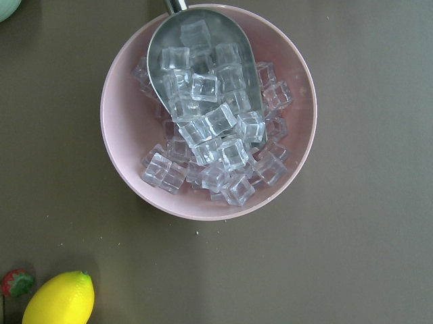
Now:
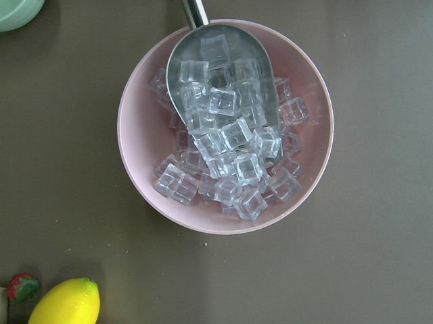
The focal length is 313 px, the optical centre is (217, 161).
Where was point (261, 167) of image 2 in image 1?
[247, 153]
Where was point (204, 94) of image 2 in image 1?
[187, 81]
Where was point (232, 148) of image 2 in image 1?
[217, 134]
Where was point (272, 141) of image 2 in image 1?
[257, 125]
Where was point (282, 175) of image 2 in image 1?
[268, 160]
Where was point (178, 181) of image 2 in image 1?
[165, 170]
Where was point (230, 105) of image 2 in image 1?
[212, 91]
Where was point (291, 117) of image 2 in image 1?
[275, 101]
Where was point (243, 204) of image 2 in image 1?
[230, 190]
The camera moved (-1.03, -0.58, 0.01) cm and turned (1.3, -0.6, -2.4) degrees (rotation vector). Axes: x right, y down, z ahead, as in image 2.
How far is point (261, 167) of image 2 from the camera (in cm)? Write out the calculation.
Same point in image 1: (247, 153)
Lens distortion: small
With the camera's turn undone = (247, 153) rotated by (-1.3, 0.6, 2.4) degrees = (250, 161)
Parallax in x = 250 - 261 = -11 px
Pixels from centre = 250 - 217 = 33 px
Depth = (focal length * move right - pixels from centre * move ahead) / parallax = (313 * (-1.03) - 33 * 0.01) / (-11) = (-322.39 - 0.33) / (-11) = -322.72 / (-11) = 29.3 cm
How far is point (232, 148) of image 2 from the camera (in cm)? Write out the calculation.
Same point in image 1: (217, 134)
Lens distortion: small
With the camera's turn undone = (217, 134) rotated by (-1.3, 0.6, 2.4) degrees = (221, 141)
Parallax in x = 221 - 232 = -11 px
Pixels from centre = 221 - 217 = 4 px
Depth = (focal length * move right - pixels from centre * move ahead) / parallax = (313 * (-1.03) - 4 * 0.01) / (-11) = (-322.39 - 0.04) / (-11) = -322.43 / (-11) = 29.3 cm
